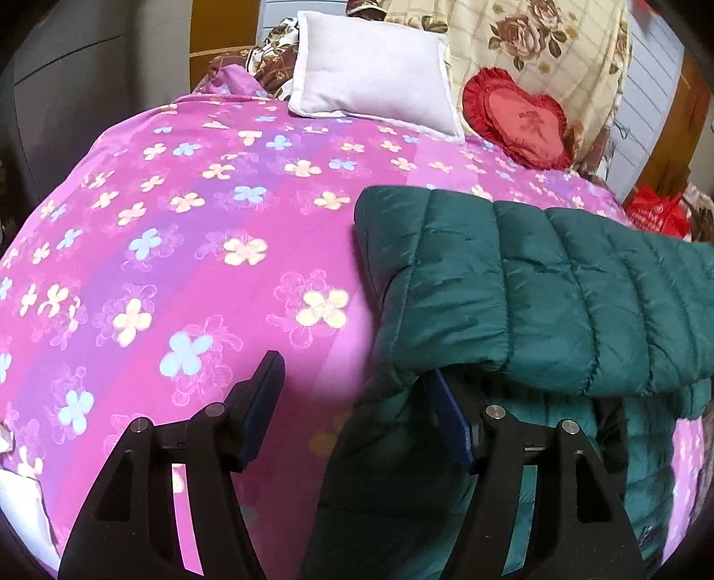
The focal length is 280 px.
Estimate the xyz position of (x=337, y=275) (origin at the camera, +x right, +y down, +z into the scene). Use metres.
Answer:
(-0.013, -0.014, 0.220)

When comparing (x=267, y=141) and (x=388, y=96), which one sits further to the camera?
(x=388, y=96)

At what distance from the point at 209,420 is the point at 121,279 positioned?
0.665 feet

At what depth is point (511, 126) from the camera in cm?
63.8

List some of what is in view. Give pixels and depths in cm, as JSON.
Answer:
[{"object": "dark green quilted puffer jacket", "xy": [557, 286], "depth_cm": 11.4}, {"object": "white pillow", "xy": [375, 71], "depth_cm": 45.9}, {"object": "red heart cushion", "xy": [522, 120], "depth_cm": 62.5}, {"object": "pink flowered bed cover", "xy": [179, 222], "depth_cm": 23.0}]

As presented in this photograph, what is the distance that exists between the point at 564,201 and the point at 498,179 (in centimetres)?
23.5

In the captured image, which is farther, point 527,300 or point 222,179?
point 222,179

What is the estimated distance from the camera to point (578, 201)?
54.5 centimetres

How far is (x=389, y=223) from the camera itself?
17.2 cm

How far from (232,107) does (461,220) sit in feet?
1.901

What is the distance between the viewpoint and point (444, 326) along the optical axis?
10.8cm

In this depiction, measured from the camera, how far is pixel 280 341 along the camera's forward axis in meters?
0.177

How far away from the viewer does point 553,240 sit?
0.137 m

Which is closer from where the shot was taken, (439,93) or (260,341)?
(260,341)

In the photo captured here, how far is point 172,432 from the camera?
0.065 metres

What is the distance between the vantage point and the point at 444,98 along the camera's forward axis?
52.3 cm

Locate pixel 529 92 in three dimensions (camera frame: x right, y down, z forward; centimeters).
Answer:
(61.1, -69.5, 61.3)

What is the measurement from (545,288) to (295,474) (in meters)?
0.167
